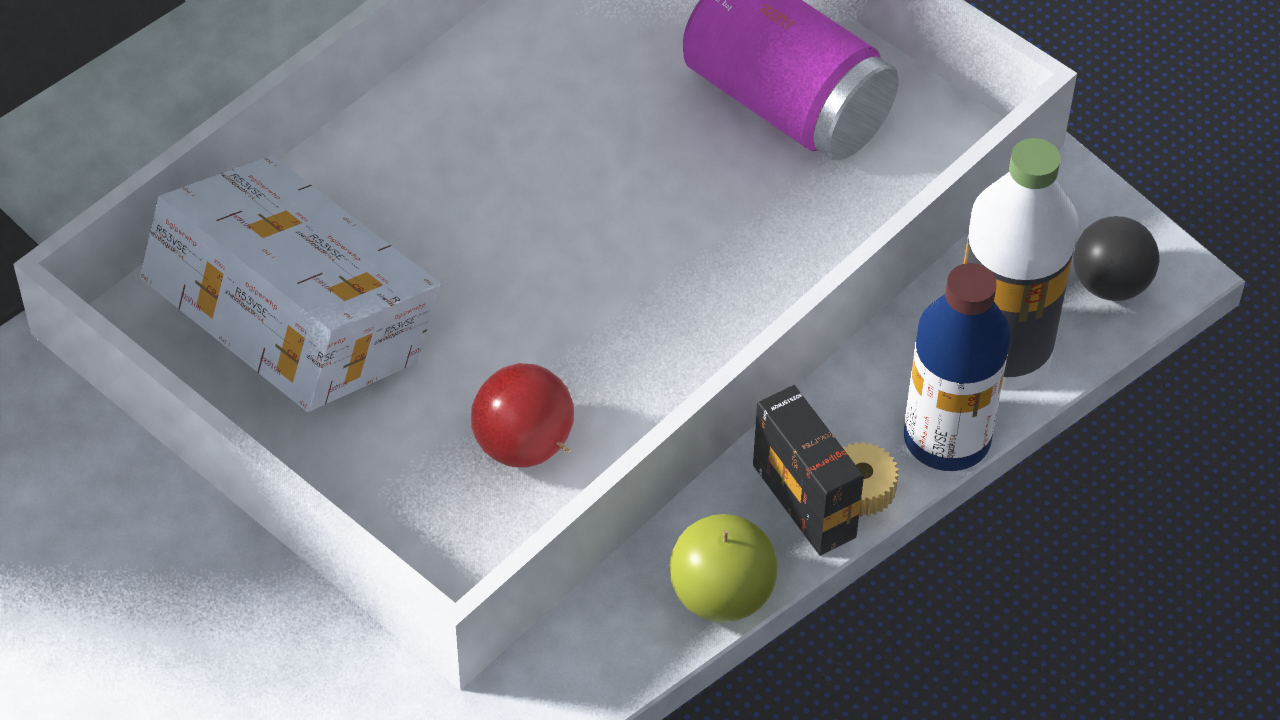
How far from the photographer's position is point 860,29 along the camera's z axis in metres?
2.165

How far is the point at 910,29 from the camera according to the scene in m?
2.130

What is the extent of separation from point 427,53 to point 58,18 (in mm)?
286

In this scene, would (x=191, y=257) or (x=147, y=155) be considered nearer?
(x=191, y=257)

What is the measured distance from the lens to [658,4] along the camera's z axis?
7.146 ft

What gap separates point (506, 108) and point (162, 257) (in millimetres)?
294

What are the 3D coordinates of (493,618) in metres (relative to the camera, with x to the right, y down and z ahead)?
(-0.088, 0.156, 1.815)

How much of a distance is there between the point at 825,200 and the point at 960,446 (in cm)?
23.7

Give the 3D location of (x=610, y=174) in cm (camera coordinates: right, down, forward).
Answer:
(-2.0, -12.8, 208.2)

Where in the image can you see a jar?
[793, 70]

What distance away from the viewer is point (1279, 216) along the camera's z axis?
10.715 feet

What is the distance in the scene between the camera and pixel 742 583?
1.827 metres

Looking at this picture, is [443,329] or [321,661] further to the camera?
[443,329]

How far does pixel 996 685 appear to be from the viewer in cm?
291.2

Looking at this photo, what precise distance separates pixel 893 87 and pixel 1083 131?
130.3 cm

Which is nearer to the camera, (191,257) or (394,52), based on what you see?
(191,257)

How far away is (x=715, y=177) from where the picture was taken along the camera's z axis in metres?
2.081

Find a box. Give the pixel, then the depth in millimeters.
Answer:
[289, 281], 1900 millimeters

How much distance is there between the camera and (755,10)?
2063mm
